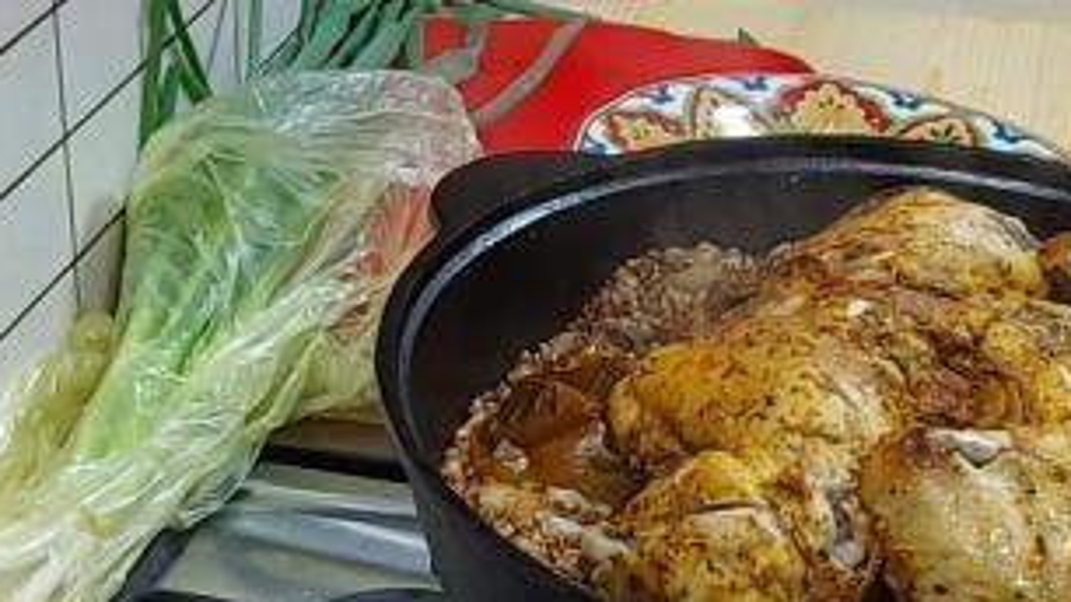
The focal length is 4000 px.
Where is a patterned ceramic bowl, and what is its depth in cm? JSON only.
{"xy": [789, 113], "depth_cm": 194.4}
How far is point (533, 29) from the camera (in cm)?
199.5
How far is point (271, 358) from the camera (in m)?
1.693
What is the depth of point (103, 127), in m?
1.705
